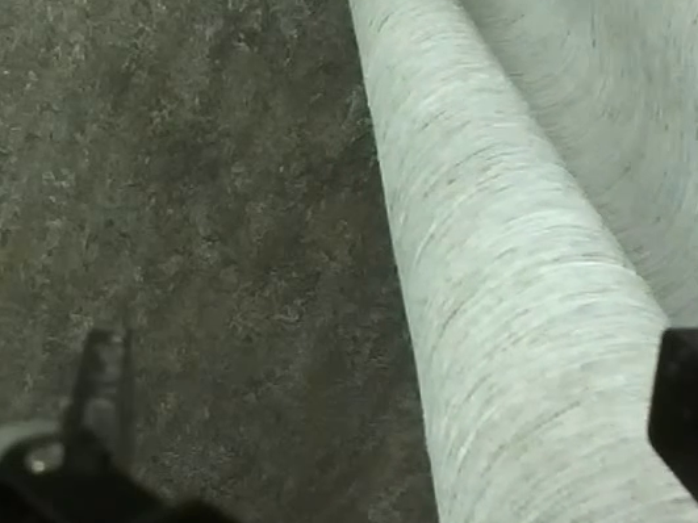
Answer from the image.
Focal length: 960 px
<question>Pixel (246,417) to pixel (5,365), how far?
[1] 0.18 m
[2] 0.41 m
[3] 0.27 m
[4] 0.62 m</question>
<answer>2</answer>
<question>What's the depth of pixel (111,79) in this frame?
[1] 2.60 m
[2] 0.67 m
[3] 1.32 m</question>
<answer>3</answer>
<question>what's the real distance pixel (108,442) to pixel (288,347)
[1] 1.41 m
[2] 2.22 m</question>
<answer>1</answer>
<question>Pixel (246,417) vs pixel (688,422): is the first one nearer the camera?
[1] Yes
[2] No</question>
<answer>2</answer>
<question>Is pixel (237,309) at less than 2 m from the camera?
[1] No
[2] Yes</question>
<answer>2</answer>
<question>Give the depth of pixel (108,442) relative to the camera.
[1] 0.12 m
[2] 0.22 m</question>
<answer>1</answer>
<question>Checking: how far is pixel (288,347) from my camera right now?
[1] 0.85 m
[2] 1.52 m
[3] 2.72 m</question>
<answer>2</answer>
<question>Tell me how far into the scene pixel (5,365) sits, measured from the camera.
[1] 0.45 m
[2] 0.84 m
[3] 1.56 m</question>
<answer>3</answer>
